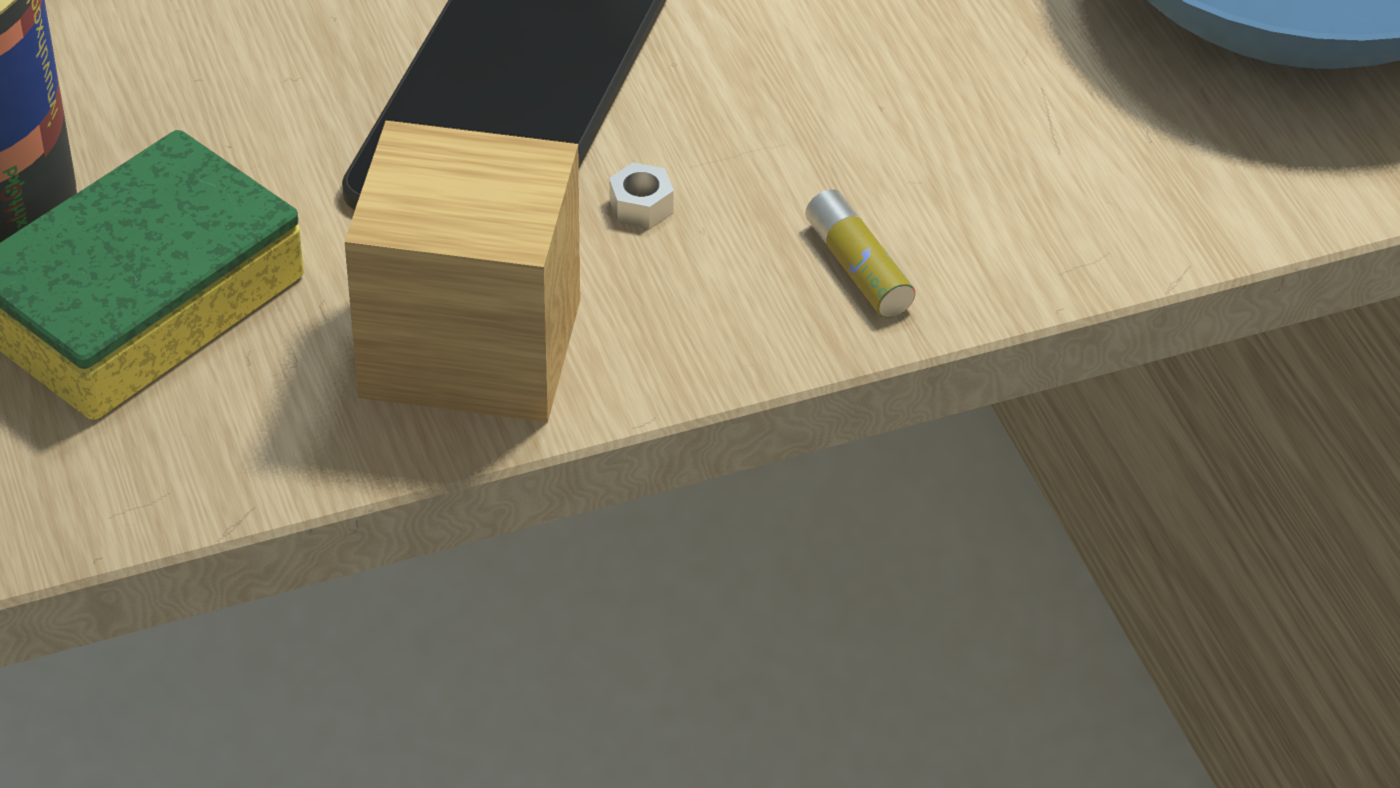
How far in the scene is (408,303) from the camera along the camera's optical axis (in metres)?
0.97

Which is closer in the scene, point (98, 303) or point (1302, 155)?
point (98, 303)

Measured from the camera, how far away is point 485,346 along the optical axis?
38.51 inches

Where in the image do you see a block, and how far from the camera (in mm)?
(465,270), 955 mm

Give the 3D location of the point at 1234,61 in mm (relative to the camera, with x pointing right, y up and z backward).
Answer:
(188, 117, -1123)

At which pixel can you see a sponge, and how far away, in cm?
[142, 271], 99.9 cm

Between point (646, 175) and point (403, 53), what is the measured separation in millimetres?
112

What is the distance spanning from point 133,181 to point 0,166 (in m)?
0.04

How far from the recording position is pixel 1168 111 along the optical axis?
1.10 m

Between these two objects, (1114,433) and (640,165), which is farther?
(1114,433)

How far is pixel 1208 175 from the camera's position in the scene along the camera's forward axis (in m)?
1.08

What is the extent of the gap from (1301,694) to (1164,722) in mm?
190

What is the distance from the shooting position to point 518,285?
3.137ft

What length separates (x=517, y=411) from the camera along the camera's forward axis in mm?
997

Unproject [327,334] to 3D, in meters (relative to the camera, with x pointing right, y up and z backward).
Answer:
(-0.120, 0.019, -1.024)

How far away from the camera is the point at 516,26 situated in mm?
1116

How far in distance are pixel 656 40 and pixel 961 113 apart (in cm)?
11.2

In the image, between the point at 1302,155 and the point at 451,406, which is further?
the point at 1302,155

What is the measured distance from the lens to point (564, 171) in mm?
978
